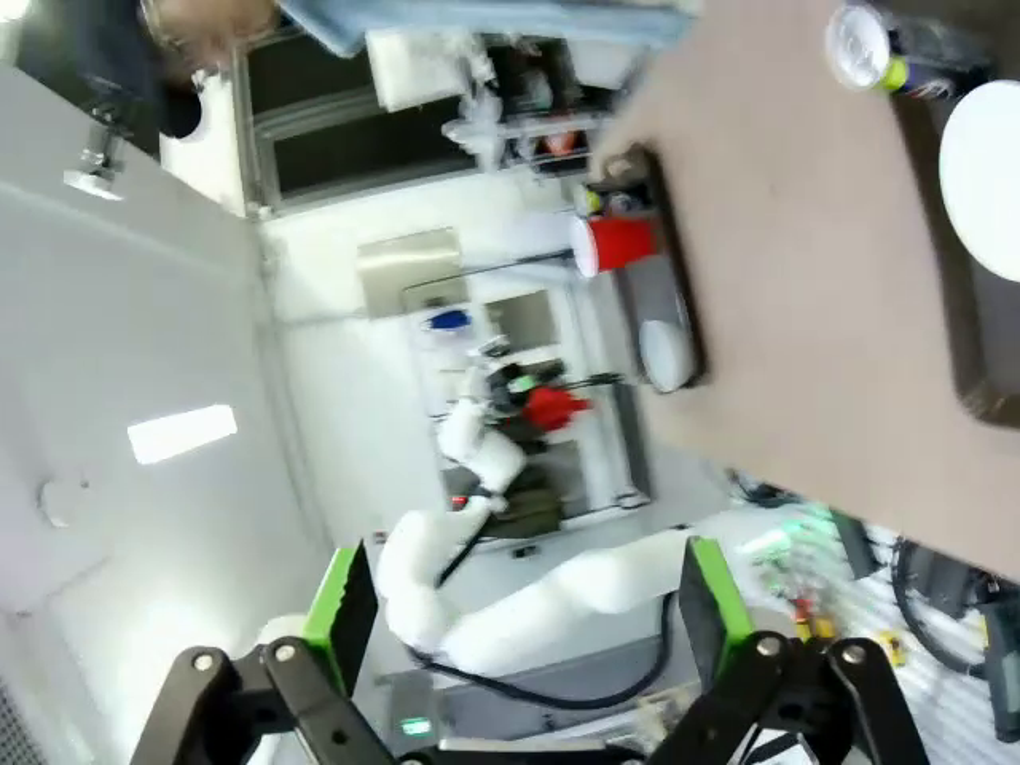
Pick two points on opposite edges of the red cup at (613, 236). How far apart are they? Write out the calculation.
Actual span ≈ 8.1 cm
Opposite edges: (613, 217), (613, 268)
Apparent span = 268 - 217 = 51 px
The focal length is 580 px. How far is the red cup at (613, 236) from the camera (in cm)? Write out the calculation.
Distance = focal length · actual span / apparent span = 580 · 8.1 / 51 = 92.1 cm
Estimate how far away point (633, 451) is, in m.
4.568
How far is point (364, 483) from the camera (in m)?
4.297
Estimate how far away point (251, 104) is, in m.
3.724
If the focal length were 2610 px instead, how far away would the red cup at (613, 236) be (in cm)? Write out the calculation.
Distance = focal length · actual span / apparent span = 2610 · 8.1 / 51 = 414.5 cm
